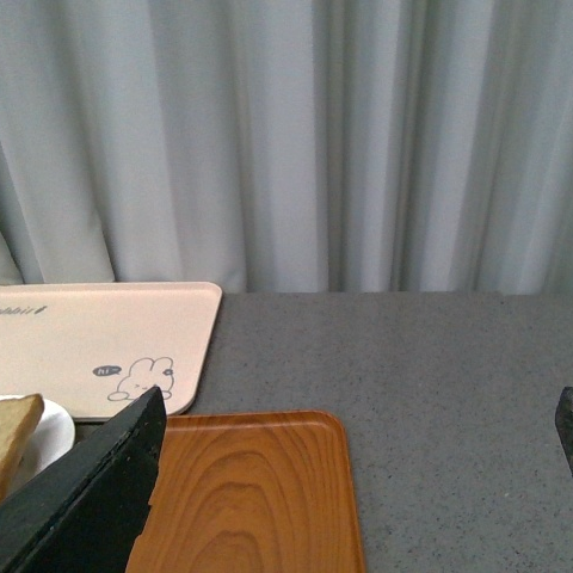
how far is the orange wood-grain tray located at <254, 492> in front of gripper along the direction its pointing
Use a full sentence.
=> For the fingertips to be even with the orange wood-grain tray located at <254, 492>, the arm must advance 18.9 centimeters.
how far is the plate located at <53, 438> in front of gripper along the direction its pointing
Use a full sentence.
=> For the fingertips to be even with the plate located at <53, 438>, the arm must advance 22.4 centimeters.
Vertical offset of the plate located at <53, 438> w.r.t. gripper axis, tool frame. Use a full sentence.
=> According to the wrist camera, the plate located at <53, 438> sits relative to the claw's center line at 25.7 centimeters down.
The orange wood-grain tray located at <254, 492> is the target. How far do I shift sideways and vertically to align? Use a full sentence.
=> The gripper is lined up with the orange wood-grain tray located at <254, 492> once it moves 5.8 centimeters to the left and 28.1 centimeters down.
